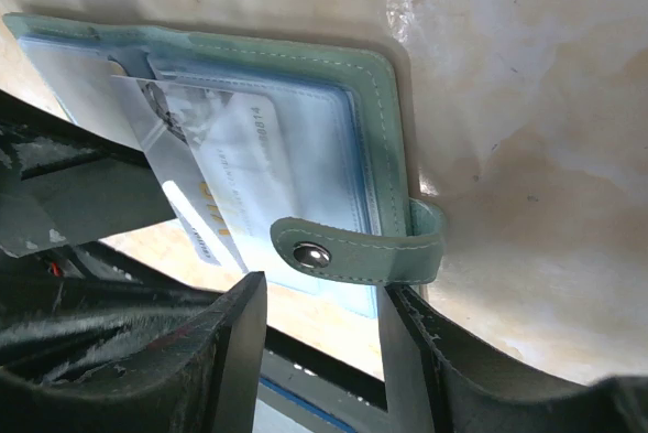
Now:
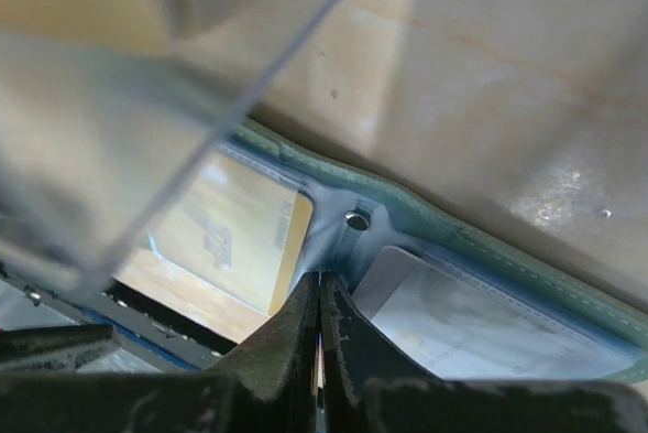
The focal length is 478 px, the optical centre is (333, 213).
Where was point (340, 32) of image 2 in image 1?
out of view
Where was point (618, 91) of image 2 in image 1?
out of view
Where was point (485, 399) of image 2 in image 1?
on the gripper
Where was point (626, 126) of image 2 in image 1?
out of view
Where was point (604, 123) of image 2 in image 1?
out of view
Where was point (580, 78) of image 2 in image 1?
out of view
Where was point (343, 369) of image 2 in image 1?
on the gripper
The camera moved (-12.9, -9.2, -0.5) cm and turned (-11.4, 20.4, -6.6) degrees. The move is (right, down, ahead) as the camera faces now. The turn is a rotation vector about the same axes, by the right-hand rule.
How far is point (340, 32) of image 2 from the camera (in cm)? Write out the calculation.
In image 1: out of view, so can't triangulate
Estimated depth: about 8.4 cm
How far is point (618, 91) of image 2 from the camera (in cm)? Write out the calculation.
In image 1: out of view, so can't triangulate
Estimated depth: about 7.1 cm
